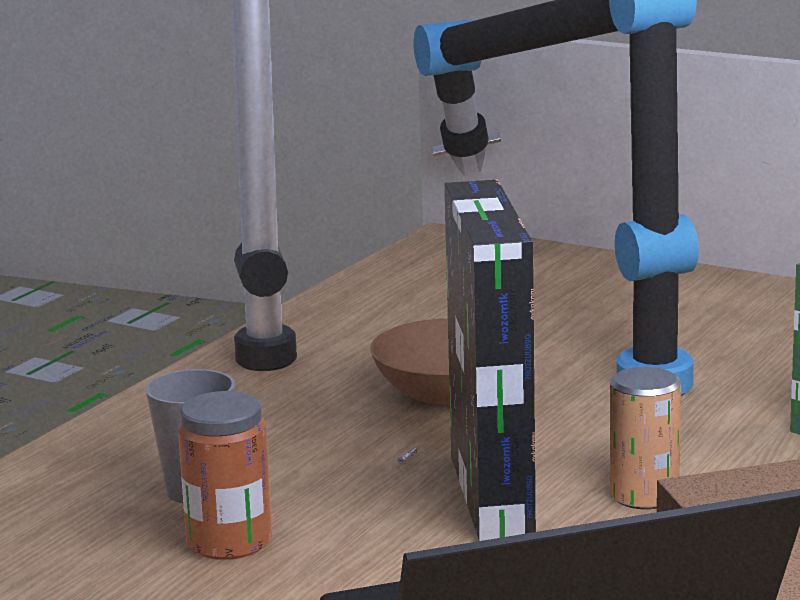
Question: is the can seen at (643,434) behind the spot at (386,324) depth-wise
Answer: Nope.

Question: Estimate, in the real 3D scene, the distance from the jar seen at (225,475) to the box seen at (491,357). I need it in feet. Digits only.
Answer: 0.9

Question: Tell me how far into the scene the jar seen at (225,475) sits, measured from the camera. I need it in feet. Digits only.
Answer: 5.9

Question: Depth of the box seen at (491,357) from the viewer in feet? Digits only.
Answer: 5.9

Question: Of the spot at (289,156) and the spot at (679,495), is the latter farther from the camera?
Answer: Nope.

